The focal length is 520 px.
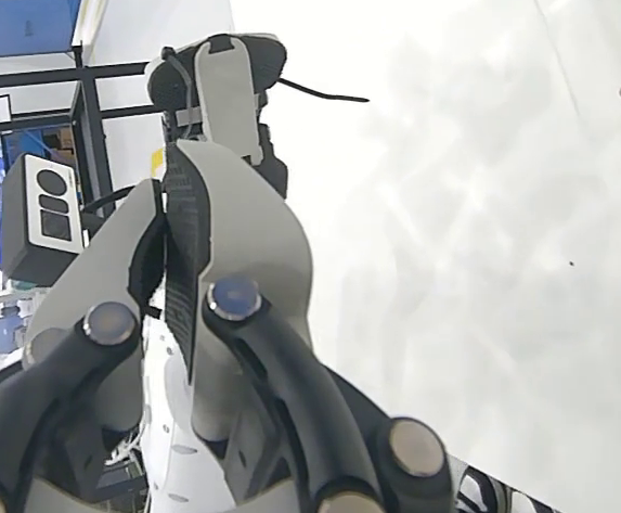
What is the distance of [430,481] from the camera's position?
0.08 meters

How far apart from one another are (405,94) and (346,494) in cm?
37.9

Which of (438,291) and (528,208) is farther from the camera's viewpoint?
(438,291)

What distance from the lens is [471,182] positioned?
382mm

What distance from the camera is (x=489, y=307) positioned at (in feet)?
1.31

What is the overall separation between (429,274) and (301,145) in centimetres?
20.1

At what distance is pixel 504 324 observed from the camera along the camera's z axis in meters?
0.39

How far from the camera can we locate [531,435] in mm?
394

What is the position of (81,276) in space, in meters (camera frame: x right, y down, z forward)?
(-0.043, 0.005, 0.094)

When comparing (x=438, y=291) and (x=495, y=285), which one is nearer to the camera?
(x=495, y=285)

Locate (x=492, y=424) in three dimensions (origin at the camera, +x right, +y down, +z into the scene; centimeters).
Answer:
(12.0, 11.5, 42.3)

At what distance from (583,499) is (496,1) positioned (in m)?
0.30

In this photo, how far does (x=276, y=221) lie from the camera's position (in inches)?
3.99

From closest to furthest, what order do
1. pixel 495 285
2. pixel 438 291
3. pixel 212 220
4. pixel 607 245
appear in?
pixel 212 220, pixel 607 245, pixel 495 285, pixel 438 291

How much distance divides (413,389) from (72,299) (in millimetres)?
434

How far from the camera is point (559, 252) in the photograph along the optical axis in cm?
34.0

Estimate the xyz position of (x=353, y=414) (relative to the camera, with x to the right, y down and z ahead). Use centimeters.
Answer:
(0.5, 2.3, 8.4)

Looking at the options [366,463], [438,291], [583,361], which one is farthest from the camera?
[438,291]

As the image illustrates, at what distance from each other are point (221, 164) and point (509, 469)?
38.0 cm

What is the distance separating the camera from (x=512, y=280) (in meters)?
0.38

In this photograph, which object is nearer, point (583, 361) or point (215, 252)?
point (215, 252)

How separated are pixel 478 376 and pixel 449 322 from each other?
4.0cm

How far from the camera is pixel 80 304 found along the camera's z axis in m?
0.09
